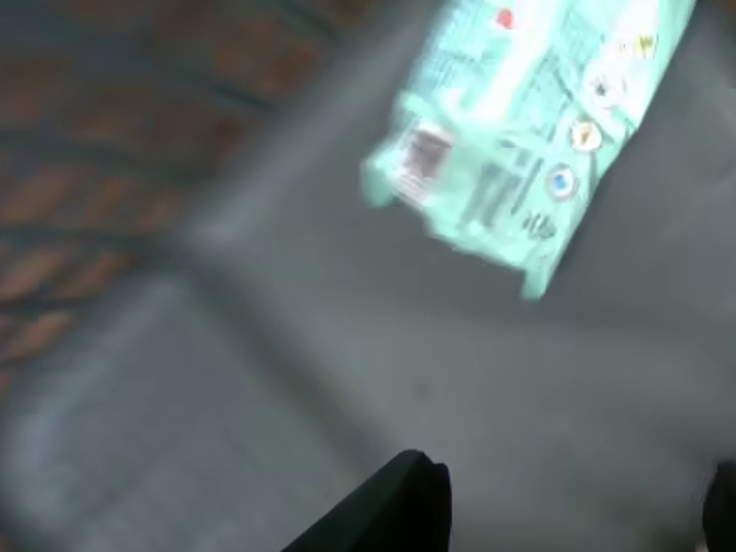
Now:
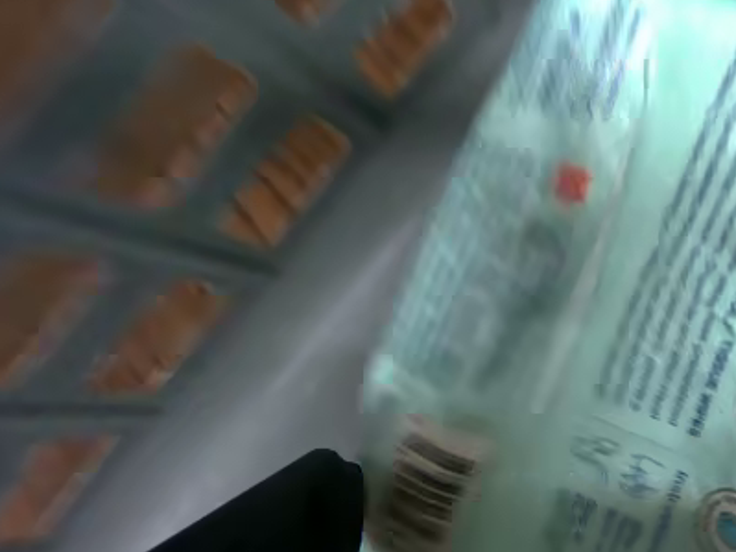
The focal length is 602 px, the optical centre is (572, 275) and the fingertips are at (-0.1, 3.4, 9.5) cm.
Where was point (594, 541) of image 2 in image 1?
[499, 185]
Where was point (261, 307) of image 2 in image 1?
[334, 66]
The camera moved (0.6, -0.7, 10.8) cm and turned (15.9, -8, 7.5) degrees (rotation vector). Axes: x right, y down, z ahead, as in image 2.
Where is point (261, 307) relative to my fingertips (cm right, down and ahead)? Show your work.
Match in image 1: (334, 66)
Lens distortion: small
Corrected for the turn = (334, 66) rotated by (-15.9, 8, -7.5) degrees = (423, 270)
Shift in x = 423 - 261 = 162 px
Pixels from centre = 423 - 572 = -149 px
Depth = (focal length × move right - pixels from centre × move ahead) / shift = (602 × 0.6 - (-149) × 10.8) / 162 = (361.2 - (-1609.2)) / 162 = 1970.4 / 162 = 12.2 cm
Right of the camera = (x - centre x) × depth / focal length = (261 - 572) × 12.2 / 602 = -6.3 cm
Down from the camera = (y - centre y) × depth / focal length = (307 - 275) × 12.2 / 602 = 0.6 cm
From the fingertips = (right, down, depth) - fingertips = (-6.3, 0.6, 12.2) - (-0.1, 3.4, 9.5) = (-6.2, -2.8, 2.7) cm
Would closing now pinch that exact spot? no
